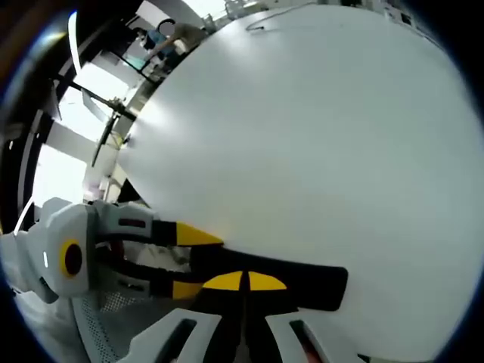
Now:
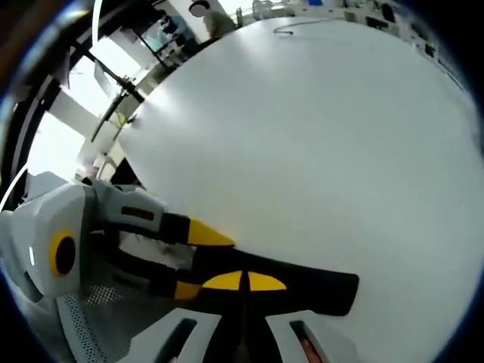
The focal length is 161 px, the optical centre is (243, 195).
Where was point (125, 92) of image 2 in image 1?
[117, 114]
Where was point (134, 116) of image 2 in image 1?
[129, 136]
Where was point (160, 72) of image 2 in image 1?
[148, 88]
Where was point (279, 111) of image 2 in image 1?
[261, 106]
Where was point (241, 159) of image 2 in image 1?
[230, 160]
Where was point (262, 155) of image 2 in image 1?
[248, 152]
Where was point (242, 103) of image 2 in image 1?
[225, 105]
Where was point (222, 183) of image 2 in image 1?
[215, 186]
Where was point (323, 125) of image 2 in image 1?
[305, 112]
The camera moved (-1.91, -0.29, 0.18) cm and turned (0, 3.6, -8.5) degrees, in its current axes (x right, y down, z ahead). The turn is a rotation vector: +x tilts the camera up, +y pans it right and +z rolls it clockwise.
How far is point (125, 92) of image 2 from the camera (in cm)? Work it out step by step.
Same point in image 1: (117, 114)
Lens distortion: too large to triangulate
Estimated depth ≈ 49.6 cm
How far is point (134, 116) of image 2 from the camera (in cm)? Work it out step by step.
Same point in image 1: (129, 136)
Lens distortion: too large to triangulate
Estimated depth ≈ 45.7 cm
